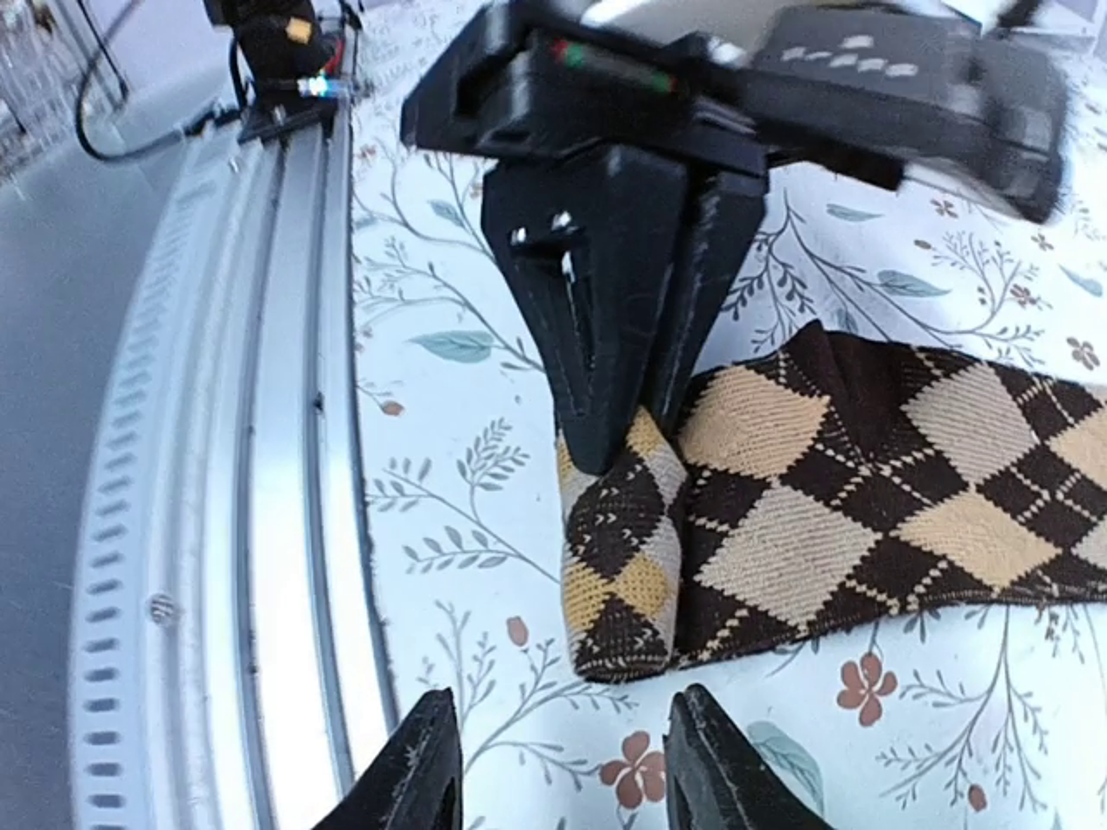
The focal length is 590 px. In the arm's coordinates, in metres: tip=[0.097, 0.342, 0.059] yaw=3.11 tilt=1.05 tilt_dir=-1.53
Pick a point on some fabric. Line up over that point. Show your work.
Fabric: pixel (870, 479)
Going straight down, the gripper lands at: (588, 730)
Offset right in the image: about 0.081 m
Offset up in the image: about 0.056 m
Image right, in the arm's axes = (cos(yaw), sin(yaw)) = (cos(3.11), sin(3.11)) = (-1.000, 0.032)
Image up, in the arm's axes = (-sin(yaw), cos(yaw)) = (-0.032, -1.000)
Move = offset right * image right + offset up * image up = 0.081 * (-1.000, 0.032) + 0.056 * (-0.032, -1.000) = (-0.083, -0.053) m
Target = tip + move = (0.097, 0.342) + (-0.083, -0.053) = (0.014, 0.289) m
Distance to move = sqrt((-0.083)^2 + (-0.053)^2) = 0.098 m
Lined up before the move (within 0.02 m)? 0.098 >= 0.02, so no
